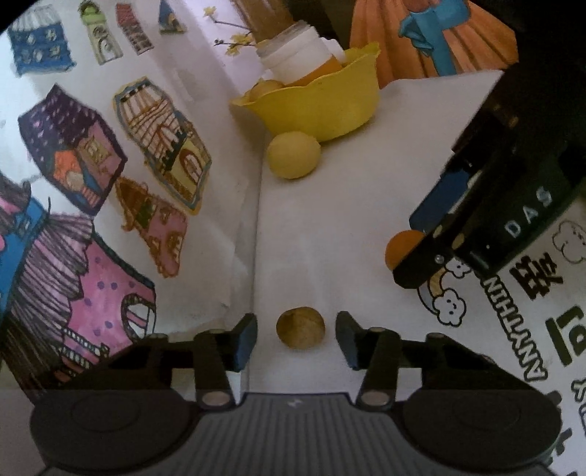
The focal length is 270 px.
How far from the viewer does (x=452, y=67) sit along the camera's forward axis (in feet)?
1.745

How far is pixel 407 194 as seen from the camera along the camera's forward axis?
0.717ft

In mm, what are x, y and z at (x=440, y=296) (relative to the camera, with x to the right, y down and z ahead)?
(89, 26, 150)

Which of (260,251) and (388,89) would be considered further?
(388,89)

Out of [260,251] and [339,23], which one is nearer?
[260,251]

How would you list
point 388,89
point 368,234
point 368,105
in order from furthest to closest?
point 388,89 > point 368,105 > point 368,234

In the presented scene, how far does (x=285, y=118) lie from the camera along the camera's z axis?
11.65 inches

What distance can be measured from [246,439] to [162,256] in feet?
0.350

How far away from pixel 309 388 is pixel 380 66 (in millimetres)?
733

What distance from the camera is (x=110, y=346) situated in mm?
81

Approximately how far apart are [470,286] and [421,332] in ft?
0.146

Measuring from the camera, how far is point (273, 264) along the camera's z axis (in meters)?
0.229

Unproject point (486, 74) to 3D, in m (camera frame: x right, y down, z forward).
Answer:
(0.349, -0.329, 0.322)

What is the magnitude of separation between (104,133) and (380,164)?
0.810 ft

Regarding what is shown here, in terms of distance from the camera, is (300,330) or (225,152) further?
(225,152)

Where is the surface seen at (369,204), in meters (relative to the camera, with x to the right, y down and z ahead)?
(0.064, -0.043, 0.231)

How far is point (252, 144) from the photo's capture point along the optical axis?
1.170 ft

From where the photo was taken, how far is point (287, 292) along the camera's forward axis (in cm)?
20.4

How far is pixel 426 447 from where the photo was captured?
38 mm

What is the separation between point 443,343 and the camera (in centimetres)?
8.7

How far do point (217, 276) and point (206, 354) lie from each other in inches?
3.33

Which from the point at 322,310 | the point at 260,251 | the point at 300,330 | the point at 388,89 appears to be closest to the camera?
the point at 300,330

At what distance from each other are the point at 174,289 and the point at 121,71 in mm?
154
